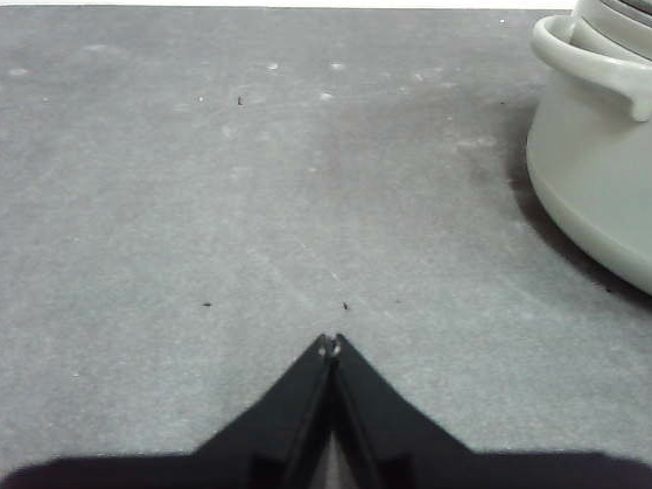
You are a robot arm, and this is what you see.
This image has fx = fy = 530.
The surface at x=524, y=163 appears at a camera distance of 39.7 cm.
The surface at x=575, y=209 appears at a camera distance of 29.2 cm.
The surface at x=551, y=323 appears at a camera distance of 27.3 cm.
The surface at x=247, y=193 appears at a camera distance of 35.8 cm.
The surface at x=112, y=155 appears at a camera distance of 38.9 cm.
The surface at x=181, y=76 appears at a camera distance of 50.2 cm.
